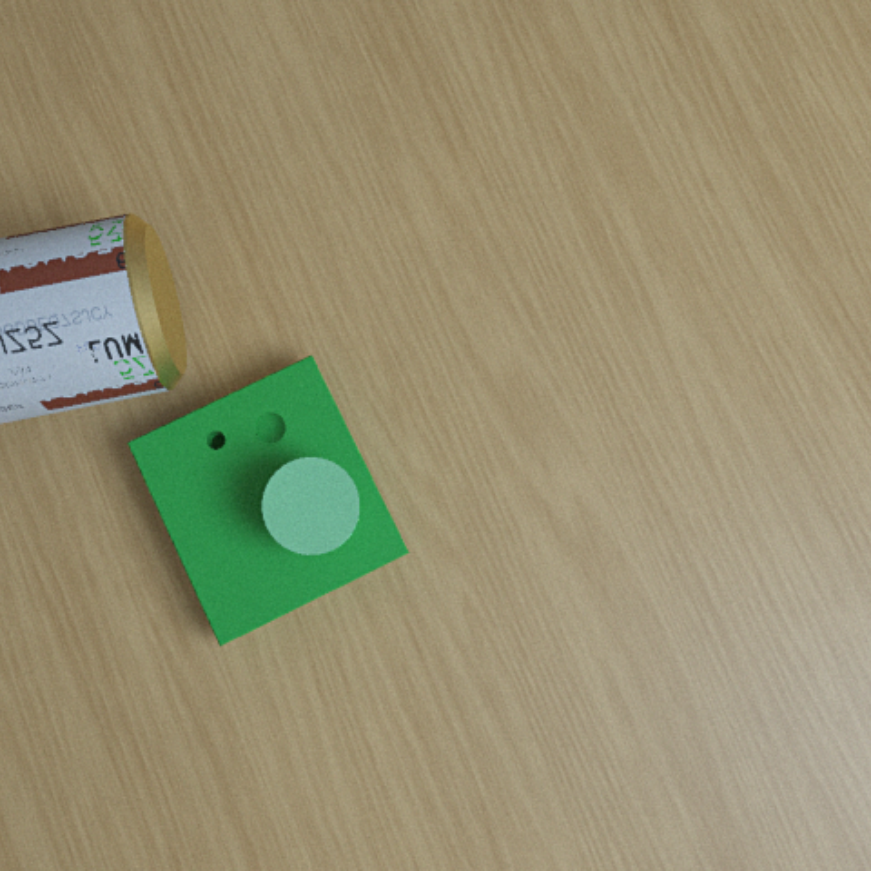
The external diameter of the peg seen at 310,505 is 3 cm.
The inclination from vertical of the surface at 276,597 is 90 deg.
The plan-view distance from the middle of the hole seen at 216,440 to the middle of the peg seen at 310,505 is 4 cm.
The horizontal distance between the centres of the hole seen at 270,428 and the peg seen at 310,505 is 3 cm.
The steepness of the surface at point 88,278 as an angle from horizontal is 2 deg.
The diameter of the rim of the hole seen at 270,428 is 1 cm.
